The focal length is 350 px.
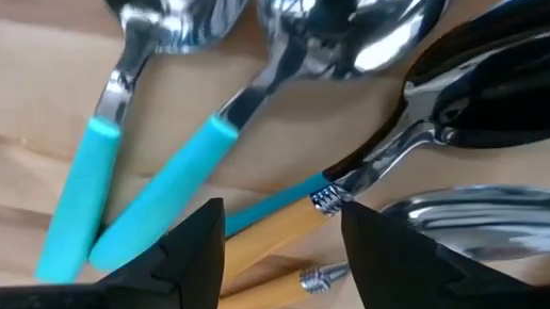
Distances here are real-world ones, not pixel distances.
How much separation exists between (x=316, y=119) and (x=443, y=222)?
2.18 inches

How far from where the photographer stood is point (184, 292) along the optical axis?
0.06 m

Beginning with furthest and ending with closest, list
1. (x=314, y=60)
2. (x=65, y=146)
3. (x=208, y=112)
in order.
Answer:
(x=65, y=146)
(x=208, y=112)
(x=314, y=60)

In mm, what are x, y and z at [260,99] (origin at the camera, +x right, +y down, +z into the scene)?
(-4, -15, 94)

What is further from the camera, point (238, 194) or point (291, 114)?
point (238, 194)

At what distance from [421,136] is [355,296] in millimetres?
100

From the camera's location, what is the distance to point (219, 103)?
0.339 ft

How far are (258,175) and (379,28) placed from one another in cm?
6.3

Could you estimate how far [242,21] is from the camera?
89mm

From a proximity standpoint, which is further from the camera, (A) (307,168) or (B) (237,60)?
(A) (307,168)

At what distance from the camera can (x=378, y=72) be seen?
94 mm

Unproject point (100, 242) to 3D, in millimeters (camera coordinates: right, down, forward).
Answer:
(-72, 36, 139)

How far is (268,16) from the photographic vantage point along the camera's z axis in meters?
0.08

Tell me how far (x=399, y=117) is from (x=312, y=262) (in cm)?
7.9

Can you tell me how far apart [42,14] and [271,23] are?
0.07 metres

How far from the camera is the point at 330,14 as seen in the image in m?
0.08

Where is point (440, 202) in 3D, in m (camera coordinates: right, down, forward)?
(0.053, 0.016, 0.114)

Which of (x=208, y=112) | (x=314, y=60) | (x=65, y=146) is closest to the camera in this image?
(x=314, y=60)

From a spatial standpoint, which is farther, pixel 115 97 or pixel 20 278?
pixel 20 278

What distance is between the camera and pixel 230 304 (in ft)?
0.58

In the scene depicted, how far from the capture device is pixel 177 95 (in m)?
0.10

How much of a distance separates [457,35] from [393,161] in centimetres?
3.9

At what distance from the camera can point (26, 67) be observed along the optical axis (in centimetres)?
10.6
